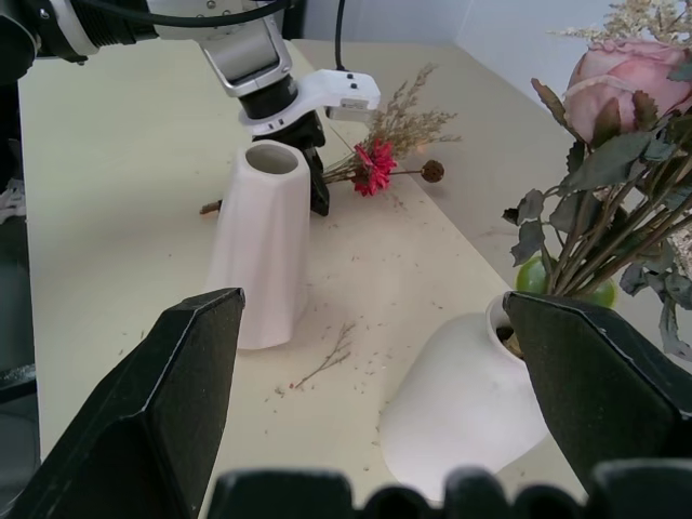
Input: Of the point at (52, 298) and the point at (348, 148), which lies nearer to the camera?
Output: The point at (52, 298).
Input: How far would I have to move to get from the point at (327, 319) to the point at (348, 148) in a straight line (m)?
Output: Around 0.270 meters.
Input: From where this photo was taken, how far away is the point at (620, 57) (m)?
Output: Around 0.146 meters.
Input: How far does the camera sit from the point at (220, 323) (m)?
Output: Around 0.086 meters.
